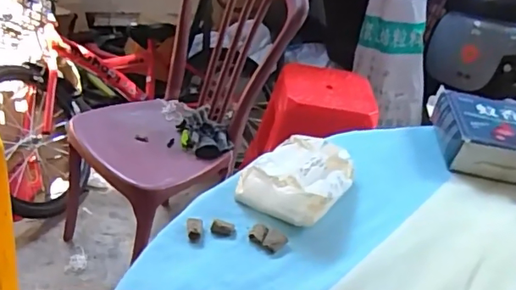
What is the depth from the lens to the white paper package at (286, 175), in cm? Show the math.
Edge pixels: (237, 182), (352, 182)
Physical span across the line of sight ≈ 13.6 cm
Span in the image = 352 - 237 = 115 px
Focal length ≈ 520 px
Distance = focal length · physical span / span in the image = 520 · 13.6 / 115 = 61.5 cm
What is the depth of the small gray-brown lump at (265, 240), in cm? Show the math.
Edge pixels: (251, 228), (283, 247)
Physical span across the line of sight ≈ 3.9 cm
Span in the image = √((283 - 251)² + (247 - 228)²) = 37 px
Distance = focal length · physical span / span in the image = 520 · 3.9 / 37 = 54.8 cm
